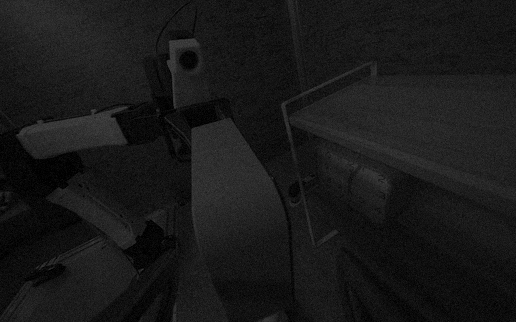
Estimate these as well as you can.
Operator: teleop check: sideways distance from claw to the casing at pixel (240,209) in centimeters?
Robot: Left by 0.7 centimeters.
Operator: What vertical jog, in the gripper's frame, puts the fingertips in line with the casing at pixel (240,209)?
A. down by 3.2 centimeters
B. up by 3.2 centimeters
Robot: B. up by 3.2 centimeters
